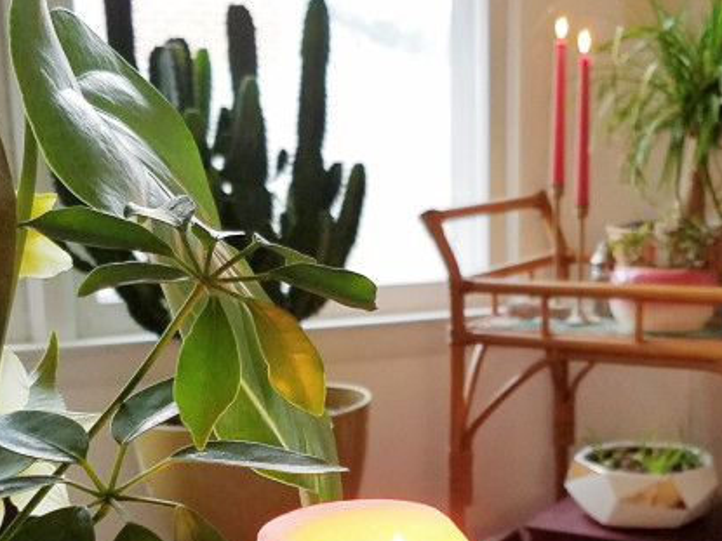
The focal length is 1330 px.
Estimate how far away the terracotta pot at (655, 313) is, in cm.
184.5
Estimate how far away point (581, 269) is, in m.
1.999
